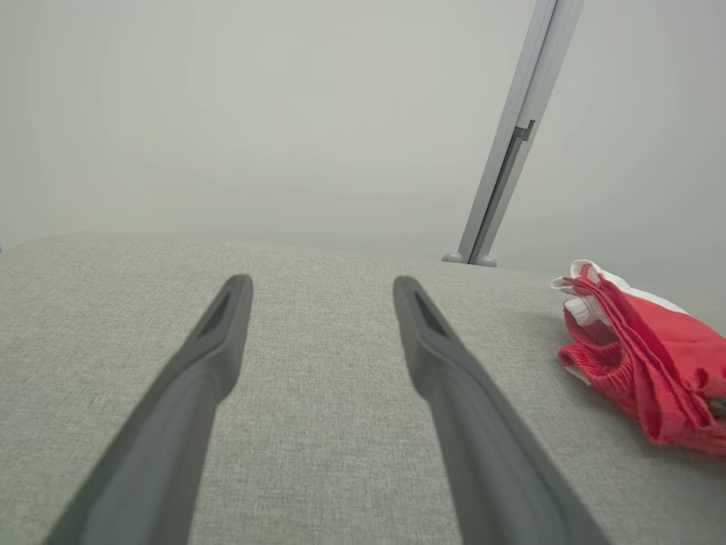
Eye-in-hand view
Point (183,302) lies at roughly 302 millimetres from the camera.
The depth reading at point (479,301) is 369 millimetres.
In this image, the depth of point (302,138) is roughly 637 millimetres.
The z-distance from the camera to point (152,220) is 704 millimetres.
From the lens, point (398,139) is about 648 millimetres away.
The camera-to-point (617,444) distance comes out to 242 millimetres.
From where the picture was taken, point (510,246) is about 775 millimetres away.
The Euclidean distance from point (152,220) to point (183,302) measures 500 millimetres.
